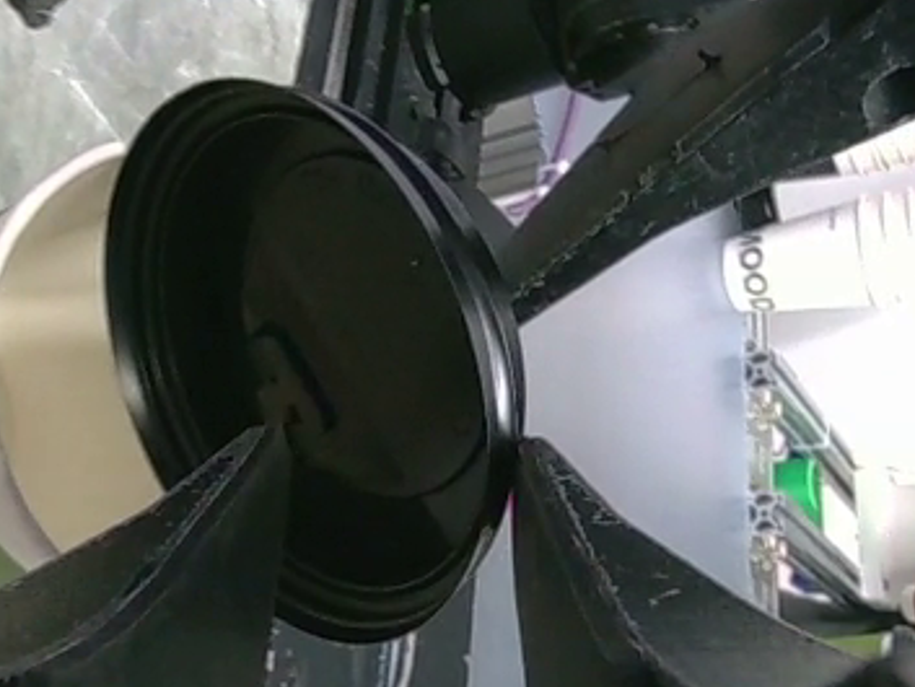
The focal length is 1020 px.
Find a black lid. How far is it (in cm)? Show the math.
Position in the image: (304, 283)
Endpoints: (138, 141), (487, 542)
Span in the image = √((487 − 138)² + (542 − 141)²) = 532 px
True span ≈ 8.4 cm
Distance from the camera = focal length × true span / span in the image = 1020 × 8.4 / 532 = 16.1 cm
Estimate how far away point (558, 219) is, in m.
0.157
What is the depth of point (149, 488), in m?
0.165
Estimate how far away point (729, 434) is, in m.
0.776
